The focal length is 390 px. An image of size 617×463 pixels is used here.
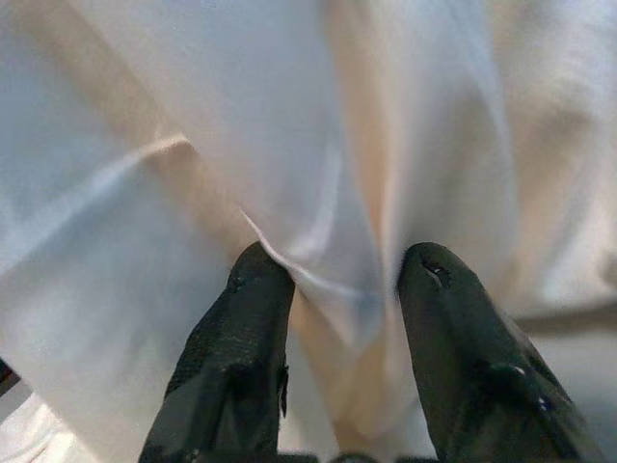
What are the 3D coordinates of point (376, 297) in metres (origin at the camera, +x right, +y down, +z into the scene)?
(0.015, 0.016, 0.090)

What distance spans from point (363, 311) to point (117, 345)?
56mm

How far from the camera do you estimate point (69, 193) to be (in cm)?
7.8

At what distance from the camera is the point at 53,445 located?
0.331 m

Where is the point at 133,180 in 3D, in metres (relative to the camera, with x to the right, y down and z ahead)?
(-0.038, -0.010, 0.084)

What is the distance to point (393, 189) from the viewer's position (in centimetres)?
8.3

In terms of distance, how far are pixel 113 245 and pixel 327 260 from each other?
4.7 centimetres

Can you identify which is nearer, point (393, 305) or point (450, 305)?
point (450, 305)

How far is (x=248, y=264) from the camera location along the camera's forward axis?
2.85 inches

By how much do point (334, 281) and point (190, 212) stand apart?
36 millimetres

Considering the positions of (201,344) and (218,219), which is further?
(218,219)

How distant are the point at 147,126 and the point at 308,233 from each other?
4.0 centimetres

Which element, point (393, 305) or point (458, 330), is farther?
point (393, 305)

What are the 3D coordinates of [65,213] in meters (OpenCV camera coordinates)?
(-0.050, -0.003, 0.078)

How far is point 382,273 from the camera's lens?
0.289 ft

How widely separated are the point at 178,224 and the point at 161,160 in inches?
0.61

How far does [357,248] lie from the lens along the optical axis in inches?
3.22

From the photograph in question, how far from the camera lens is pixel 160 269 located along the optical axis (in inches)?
3.54

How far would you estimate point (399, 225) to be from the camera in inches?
3.49

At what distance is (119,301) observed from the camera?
0.087 metres
